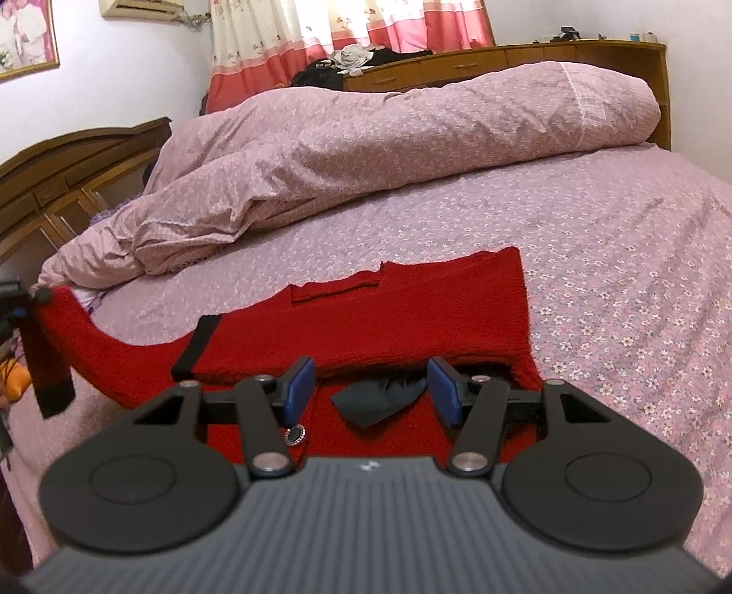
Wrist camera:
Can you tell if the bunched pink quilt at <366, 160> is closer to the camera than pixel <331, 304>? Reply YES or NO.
NO
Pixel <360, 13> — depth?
2.074 m
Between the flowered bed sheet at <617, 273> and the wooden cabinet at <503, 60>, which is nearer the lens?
the flowered bed sheet
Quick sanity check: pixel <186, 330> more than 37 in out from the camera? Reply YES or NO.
NO
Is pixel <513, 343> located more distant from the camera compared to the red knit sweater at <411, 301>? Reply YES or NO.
NO
